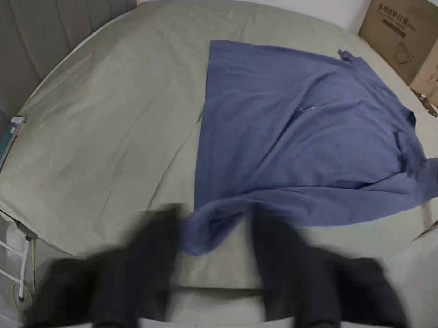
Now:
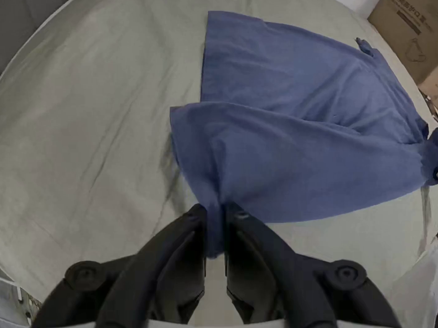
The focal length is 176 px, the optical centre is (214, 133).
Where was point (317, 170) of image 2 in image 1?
[290, 138]
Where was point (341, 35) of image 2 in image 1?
[324, 49]
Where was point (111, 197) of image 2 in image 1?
[141, 154]
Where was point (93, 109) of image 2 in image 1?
[130, 103]
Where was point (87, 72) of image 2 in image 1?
[123, 81]
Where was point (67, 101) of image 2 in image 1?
[108, 99]
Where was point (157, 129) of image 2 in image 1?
[176, 114]
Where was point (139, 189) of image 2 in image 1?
[162, 148]
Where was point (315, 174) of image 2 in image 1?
[288, 141]
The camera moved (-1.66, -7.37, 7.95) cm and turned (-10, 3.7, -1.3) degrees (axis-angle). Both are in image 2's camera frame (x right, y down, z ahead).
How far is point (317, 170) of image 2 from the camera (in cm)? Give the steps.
Match in image 1: (290, 138)
Lens distortion: too large to triangulate
Estimated depth ≈ 16.8 cm
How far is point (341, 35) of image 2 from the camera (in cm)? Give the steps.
Match in image 1: (324, 49)
Lens distortion: too large to triangulate
Estimated depth ≈ 37.0 cm
